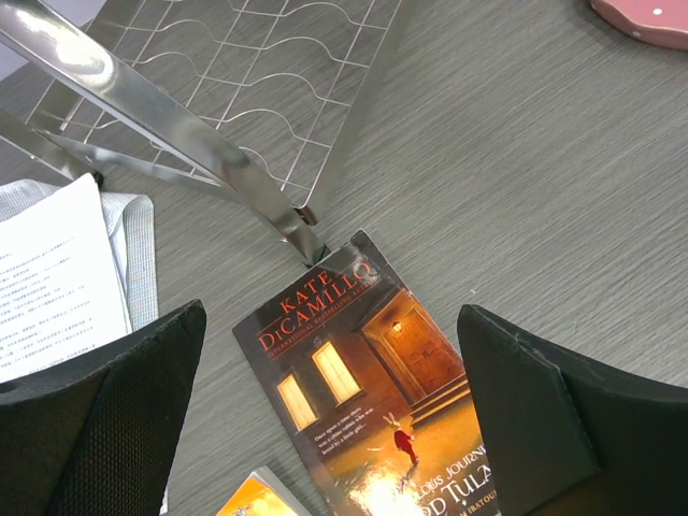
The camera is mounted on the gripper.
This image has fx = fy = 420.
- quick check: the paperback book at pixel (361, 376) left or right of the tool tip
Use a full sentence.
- With respect to the fingers, the paperback book at pixel (361, 376) is located on the right.
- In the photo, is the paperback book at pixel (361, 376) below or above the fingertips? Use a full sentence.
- The paperback book at pixel (361, 376) appears below the fingertips in the photo.
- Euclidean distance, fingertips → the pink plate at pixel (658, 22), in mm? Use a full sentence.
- The distance from the fingertips to the pink plate at pixel (658, 22) is 364mm.
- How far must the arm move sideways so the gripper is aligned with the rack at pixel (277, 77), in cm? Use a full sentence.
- The lateral move that lines the hand up with the rack at pixel (277, 77) is 5.8cm to the left.
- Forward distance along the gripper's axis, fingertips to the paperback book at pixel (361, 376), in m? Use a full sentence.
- Projected onto the approach axis, the distance from the fingertips to the paperback book at pixel (361, 376) comes to 0.041m.
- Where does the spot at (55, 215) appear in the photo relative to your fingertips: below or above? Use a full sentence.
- In the photo, the spot at (55, 215) is above the fingertips.
